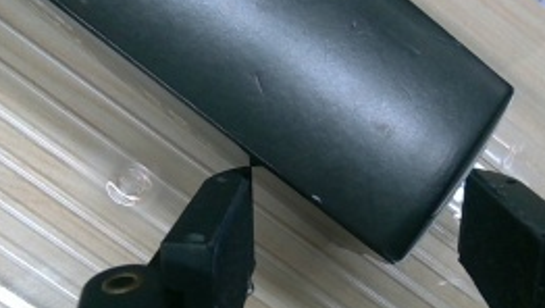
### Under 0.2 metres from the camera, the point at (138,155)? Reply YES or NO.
YES

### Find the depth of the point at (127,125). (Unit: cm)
14.7 centimetres.

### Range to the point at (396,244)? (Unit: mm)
The depth is 98 millimetres.

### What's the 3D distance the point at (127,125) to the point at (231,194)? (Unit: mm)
It comes to 73 millimetres.

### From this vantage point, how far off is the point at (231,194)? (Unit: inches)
Somewhere near 3.4 inches.

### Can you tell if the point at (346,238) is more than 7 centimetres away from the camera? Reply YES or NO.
YES

